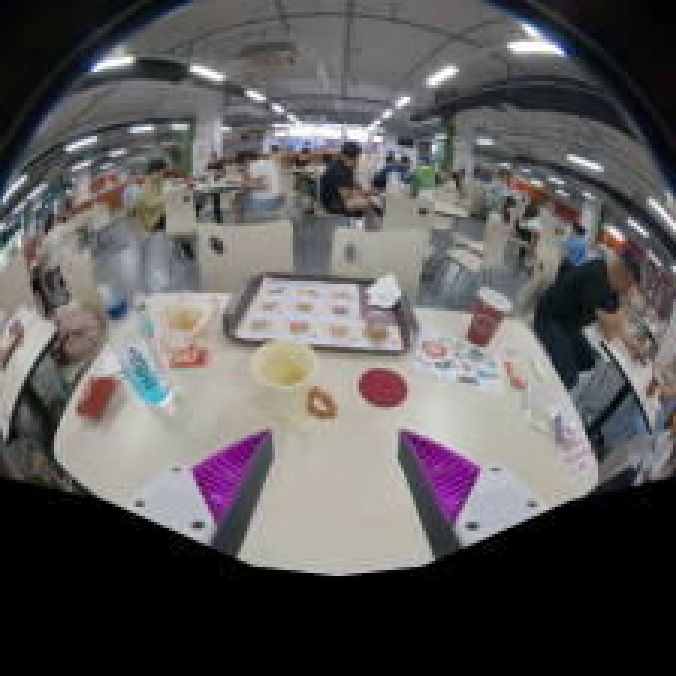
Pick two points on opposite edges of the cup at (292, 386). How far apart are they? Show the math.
Real size ≈ 11.3 cm
Opposite edges: (281, 343), (300, 416)
Size in the image = √((300 - 281)² + (416 - 343)²) = 75 px
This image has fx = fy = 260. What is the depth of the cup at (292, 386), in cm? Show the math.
Distance from the camera = focal length · real size / size in the image = 260 · 11.3 / 75 = 39.2 cm
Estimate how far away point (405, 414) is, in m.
0.423
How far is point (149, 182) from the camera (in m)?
1.757
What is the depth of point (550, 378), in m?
0.510
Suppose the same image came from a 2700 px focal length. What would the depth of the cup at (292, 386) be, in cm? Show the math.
Distance from the camera = focal length · real size / size in the image = 2700 · 11.3 / 75 = 406.8 cm
